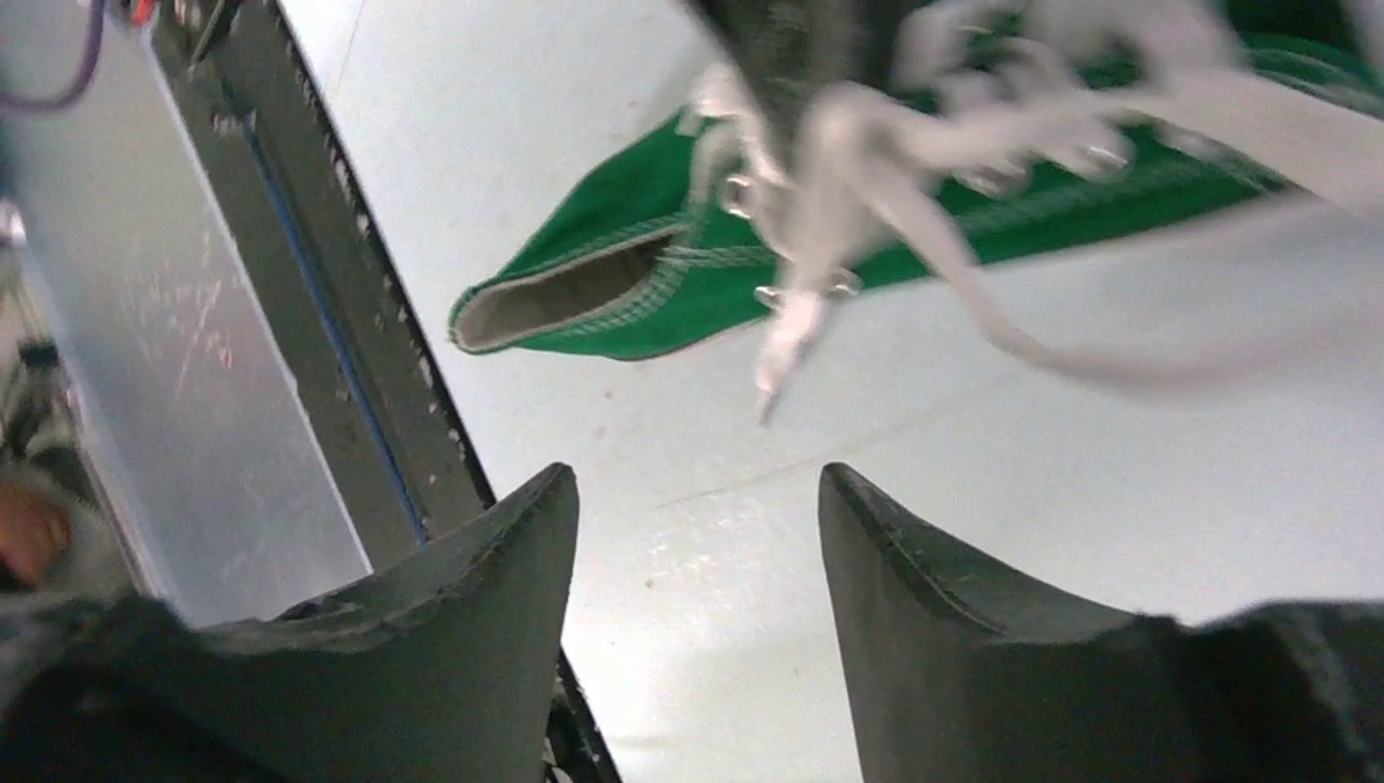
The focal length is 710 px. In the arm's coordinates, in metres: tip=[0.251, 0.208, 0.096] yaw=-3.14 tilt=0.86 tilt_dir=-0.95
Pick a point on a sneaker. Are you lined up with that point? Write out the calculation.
Sneaker: pixel (647, 269)
Going straight down, the gripper lands at: (853, 396)
Offset right in the picture ≈ -0.038 m
Offset up in the picture ≈ 0.040 m
Picture right, in the arm's axes = (cos(yaw), sin(yaw)) = (cos(-3.14), sin(-3.14)) = (-1.000, -0.002)
Picture up, in the arm's axes = (-sin(yaw), cos(yaw)) = (0.002, -1.000)
Move = offset right · picture right + offset up · picture up = -0.038 · (-1.000, -0.002) + 0.040 · (0.002, -1.000) = (0.038, -0.040) m
New position = tip + move = (0.251, 0.208) + (0.038, -0.040) = (0.289, 0.168) m
Distance to move = √(0.038² + (-0.040)²) = 0.055 m
Lined up (within 0.02 m)? 0.055 ≥ 0.02, so no
